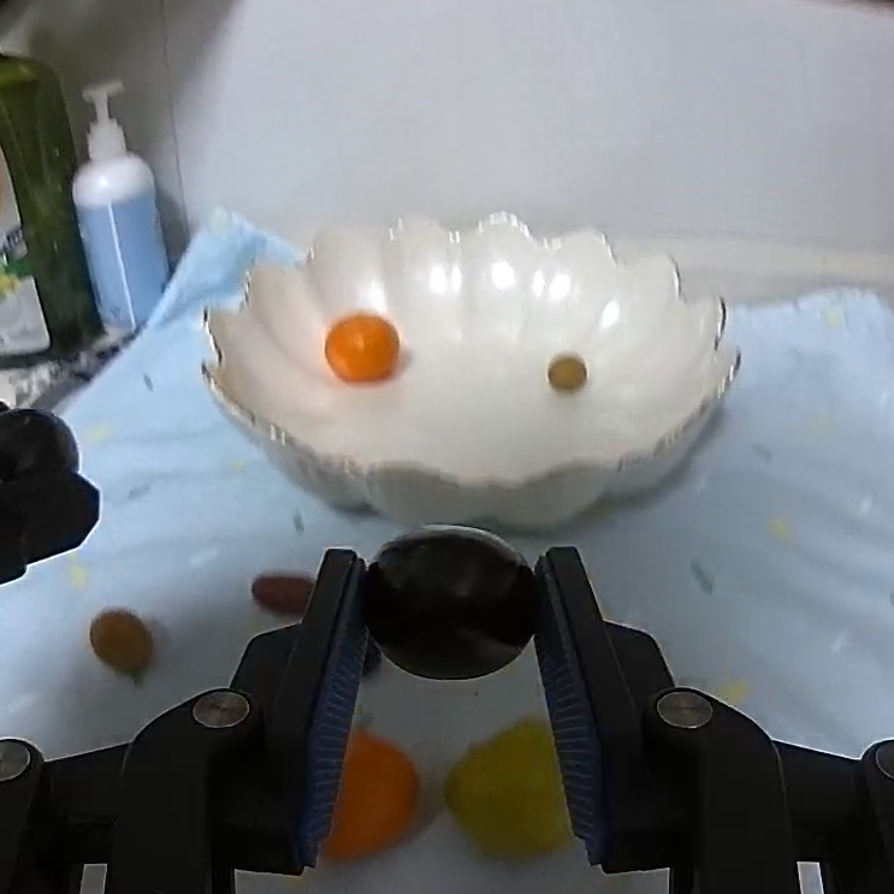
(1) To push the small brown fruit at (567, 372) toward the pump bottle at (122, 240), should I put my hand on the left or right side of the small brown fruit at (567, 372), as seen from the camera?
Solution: right
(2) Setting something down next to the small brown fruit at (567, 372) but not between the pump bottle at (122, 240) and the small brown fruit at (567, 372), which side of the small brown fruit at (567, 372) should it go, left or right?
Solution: right
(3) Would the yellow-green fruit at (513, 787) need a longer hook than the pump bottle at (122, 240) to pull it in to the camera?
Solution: no
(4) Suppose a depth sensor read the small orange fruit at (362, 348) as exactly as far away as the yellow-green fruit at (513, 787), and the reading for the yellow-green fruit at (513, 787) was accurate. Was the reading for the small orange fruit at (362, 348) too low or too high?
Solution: too low
